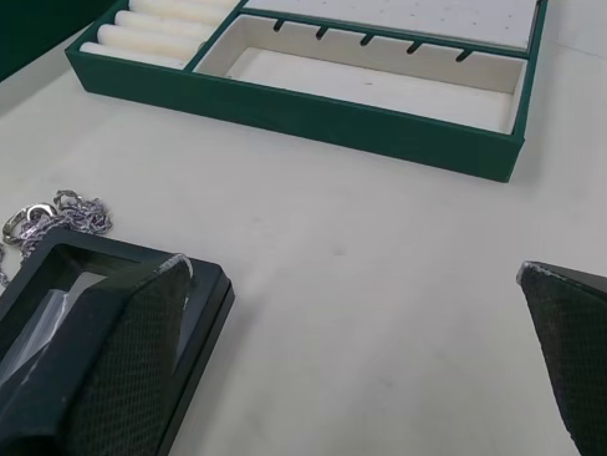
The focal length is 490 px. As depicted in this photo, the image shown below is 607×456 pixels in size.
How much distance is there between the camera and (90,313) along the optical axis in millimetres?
68

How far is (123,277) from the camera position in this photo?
0.257 feet

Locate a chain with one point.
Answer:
(39, 221)

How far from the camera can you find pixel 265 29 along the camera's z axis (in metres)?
0.240

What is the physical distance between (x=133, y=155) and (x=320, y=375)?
0.128m

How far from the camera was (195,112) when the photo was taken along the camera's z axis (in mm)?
229

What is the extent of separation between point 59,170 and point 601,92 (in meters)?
0.243

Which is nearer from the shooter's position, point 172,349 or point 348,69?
point 172,349

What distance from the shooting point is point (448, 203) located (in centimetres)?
18.8

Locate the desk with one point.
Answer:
(419, 261)

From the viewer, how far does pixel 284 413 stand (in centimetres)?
14.5

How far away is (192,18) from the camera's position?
25.5cm

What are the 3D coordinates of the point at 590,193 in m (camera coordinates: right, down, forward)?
(0.110, -0.013, 0.184)

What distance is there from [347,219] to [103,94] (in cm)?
14.2

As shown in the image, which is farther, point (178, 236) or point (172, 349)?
point (178, 236)

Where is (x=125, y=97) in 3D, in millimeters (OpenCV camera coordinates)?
(-86, -63, 239)

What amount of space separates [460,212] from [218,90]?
0.382 ft

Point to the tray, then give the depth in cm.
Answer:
[332,122], 20.4 cm

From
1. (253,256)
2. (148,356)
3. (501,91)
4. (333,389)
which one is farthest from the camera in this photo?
(501,91)

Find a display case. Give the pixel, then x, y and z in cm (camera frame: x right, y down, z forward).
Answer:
(10,348), at (-9.2, 3.8, 15.5)

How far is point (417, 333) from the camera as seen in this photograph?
156 millimetres
